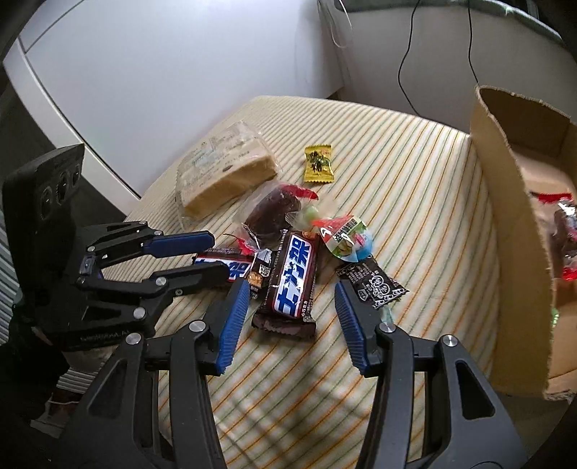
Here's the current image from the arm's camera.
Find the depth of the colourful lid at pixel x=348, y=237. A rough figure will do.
14 centimetres

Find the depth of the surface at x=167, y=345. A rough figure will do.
6 centimetres

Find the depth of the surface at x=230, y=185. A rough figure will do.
21 centimetres

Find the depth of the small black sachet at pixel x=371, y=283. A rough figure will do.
12 centimetres

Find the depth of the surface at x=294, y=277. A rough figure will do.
14 centimetres

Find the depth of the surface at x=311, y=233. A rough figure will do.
15 centimetres

